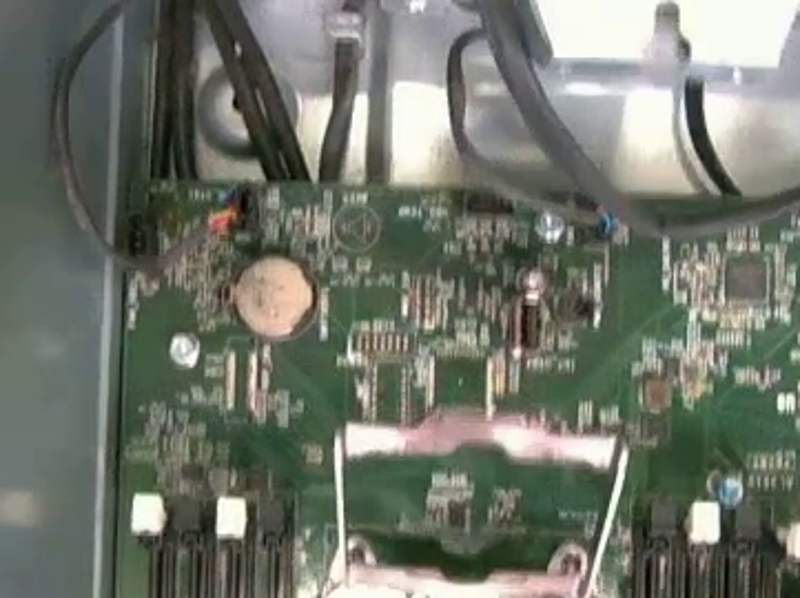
If this photo were rotated 180 degrees, would the coin battery at (273, 293) end up right of centre?
A: no B: yes
Answer: B
Where would the coin battery at (273, 293) land, bottom or top, once the image is given a quarter-turn clockwise?
A: top B: bottom
Answer: A
